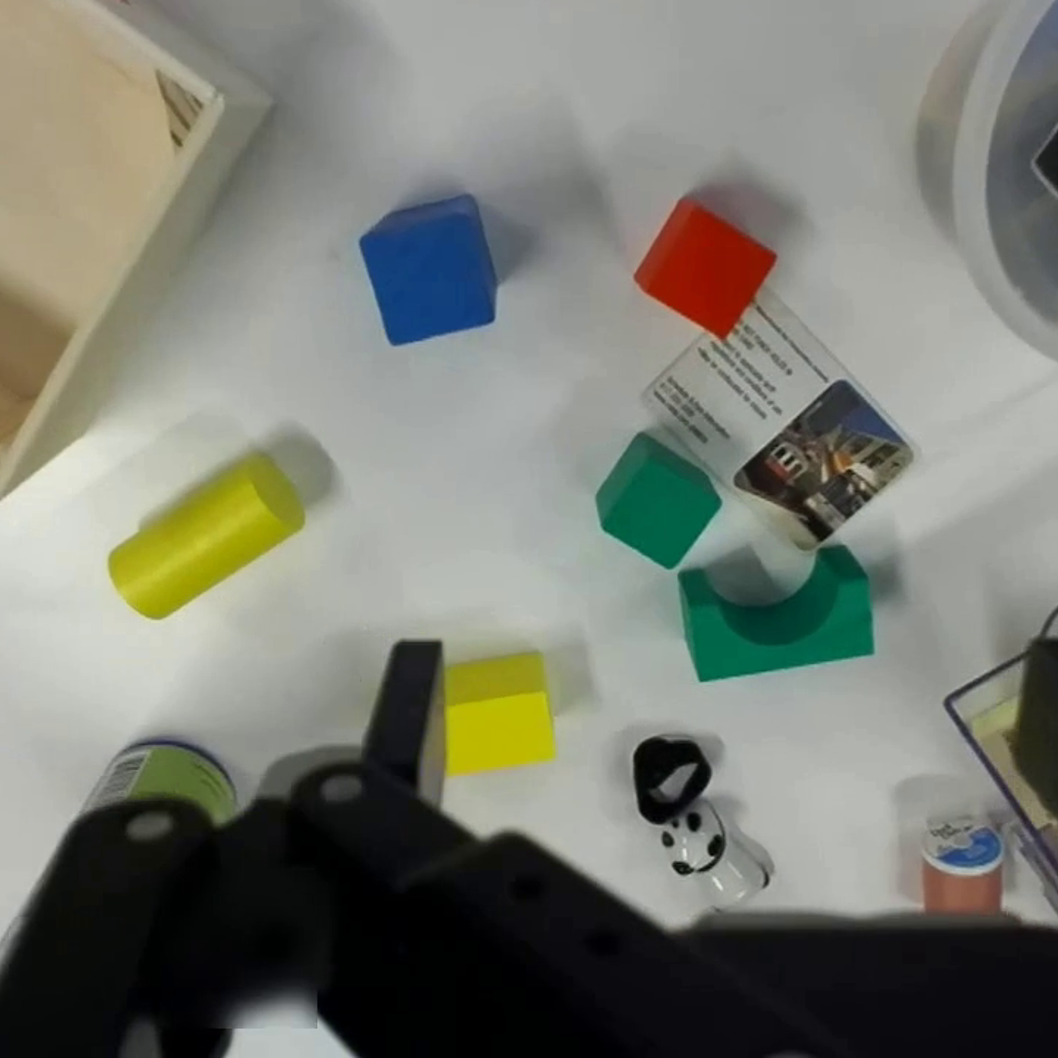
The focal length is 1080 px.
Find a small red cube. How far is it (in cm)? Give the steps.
Location: (706, 266)
Edge pixels: (657, 238), (752, 300)
Apparent size = sqrt((752 - 657)**2 + (300 - 238)**2) = 113 px
Physical size ~ 3.3 cm
Depth = focal length * physical size / apparent size = 1080 * 3.3 / 113 = 31.5 cm
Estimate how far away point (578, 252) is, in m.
0.34
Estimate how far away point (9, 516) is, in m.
0.38
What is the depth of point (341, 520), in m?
0.38
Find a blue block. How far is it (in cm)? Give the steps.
Location: (425, 247)
Edge pixels: (373, 285), (490, 256)
Apparent size = sqrt((490 - 373)**2 + (285 - 256)**2) = 121 px
Physical size ~ 3.2 cm
Depth = focal length * physical size / apparent size = 1080 * 3.2 / 121 = 28.6 cm
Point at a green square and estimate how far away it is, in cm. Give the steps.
Location: (660, 501)
Edge pixels: (628, 545), (686, 459)
Apparent size = sqrt((686 - 628)**2 + (545 - 459)**2) = 104 px
Physical size ~ 3.3 cm
Depth = focal length * physical size / apparent size = 1080 * 3.3 / 104 = 34.3 cm
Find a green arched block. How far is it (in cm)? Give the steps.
Location: (751, 641)
Edge pixels: (684, 628), (869, 598)
Apparent size = sqrt((869 - 684)**2 + (628 - 598)**2) = 187 px
Physical size ~ 6.1 cm
Depth = focal length * physical size / apparent size = 1080 * 6.1 / 187 = 35.2 cm
